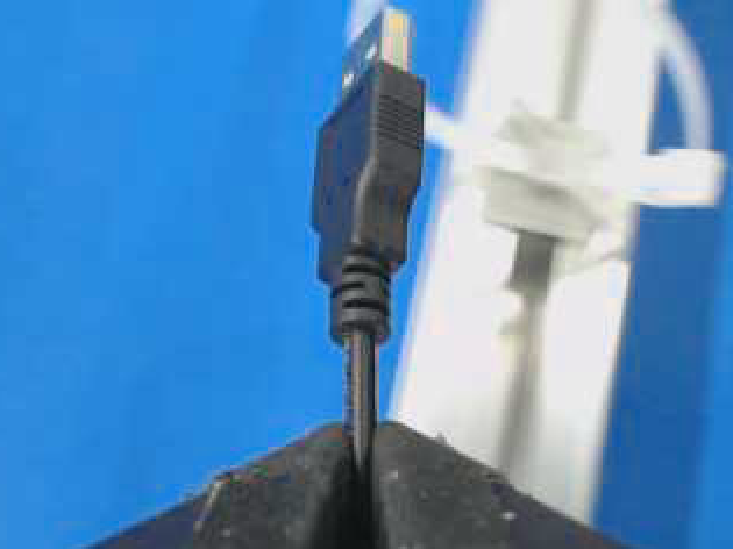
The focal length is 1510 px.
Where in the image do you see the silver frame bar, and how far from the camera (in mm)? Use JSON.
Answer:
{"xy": [554, 312], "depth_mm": 229}

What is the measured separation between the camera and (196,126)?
0.883 feet

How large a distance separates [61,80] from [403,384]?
90 millimetres

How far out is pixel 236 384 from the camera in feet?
0.81

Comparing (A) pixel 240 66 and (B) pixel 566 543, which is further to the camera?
(A) pixel 240 66

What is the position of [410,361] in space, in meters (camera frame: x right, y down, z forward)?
(0.007, 0.013, 0.227)

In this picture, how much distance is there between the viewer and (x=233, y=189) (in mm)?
263

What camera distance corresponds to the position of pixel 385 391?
247 mm

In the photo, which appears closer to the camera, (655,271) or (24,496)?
(24,496)

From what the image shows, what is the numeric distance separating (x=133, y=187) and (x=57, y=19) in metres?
0.04

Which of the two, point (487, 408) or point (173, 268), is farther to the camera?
point (173, 268)

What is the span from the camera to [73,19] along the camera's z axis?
0.28m

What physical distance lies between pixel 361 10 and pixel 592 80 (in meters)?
0.05

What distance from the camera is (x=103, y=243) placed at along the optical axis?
0.840 feet

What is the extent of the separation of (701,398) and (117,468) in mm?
97

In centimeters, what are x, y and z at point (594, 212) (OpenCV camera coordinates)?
(3.4, -0.9, 22.9)

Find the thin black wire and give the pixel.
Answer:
(373, 198)

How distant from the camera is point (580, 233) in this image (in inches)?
8.98

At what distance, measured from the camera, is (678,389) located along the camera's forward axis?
0.25 meters
